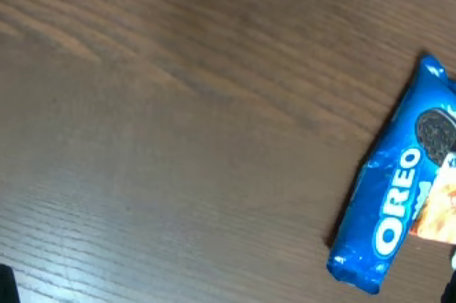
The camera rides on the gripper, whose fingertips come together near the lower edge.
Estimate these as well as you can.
1. Does the glossy blue cookie packet near (x=440, y=102) lie closer than 7 inches to the tips of the claw?
no
